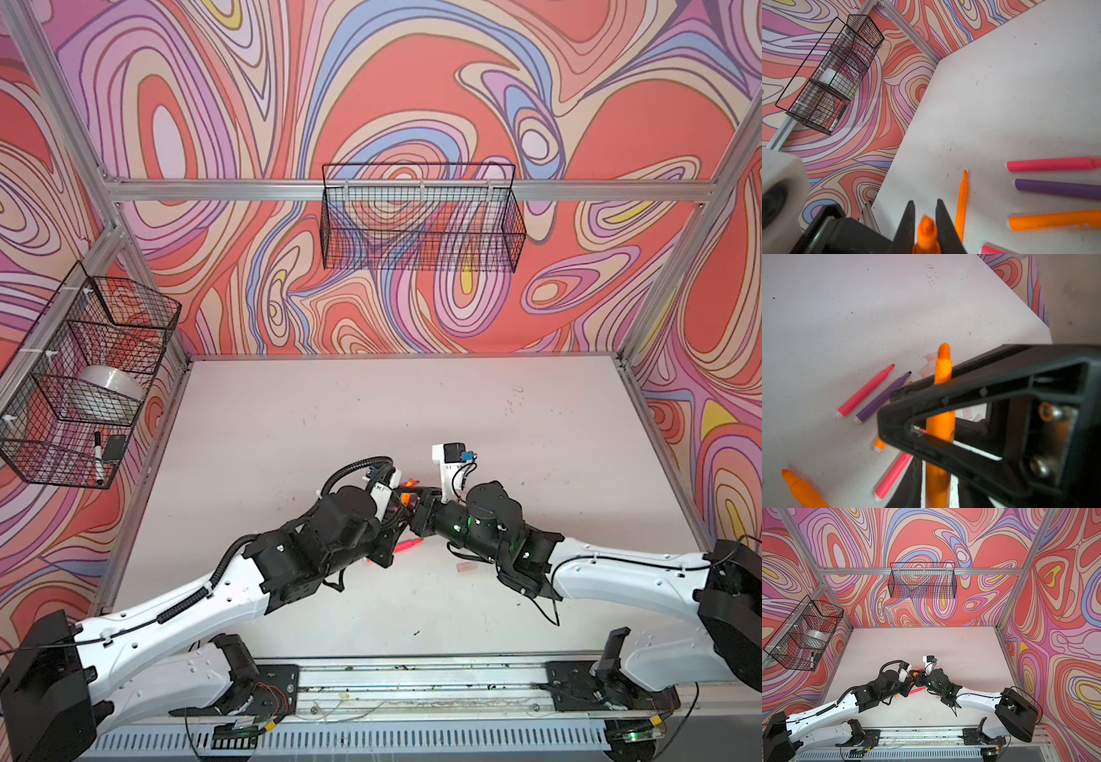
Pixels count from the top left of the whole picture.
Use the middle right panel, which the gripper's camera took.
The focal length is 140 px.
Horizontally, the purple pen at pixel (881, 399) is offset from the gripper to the left.
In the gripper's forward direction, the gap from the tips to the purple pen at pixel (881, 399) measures 145 mm.
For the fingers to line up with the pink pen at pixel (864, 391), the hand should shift 126 mm left.
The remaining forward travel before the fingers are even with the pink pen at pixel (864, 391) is 149 mm.
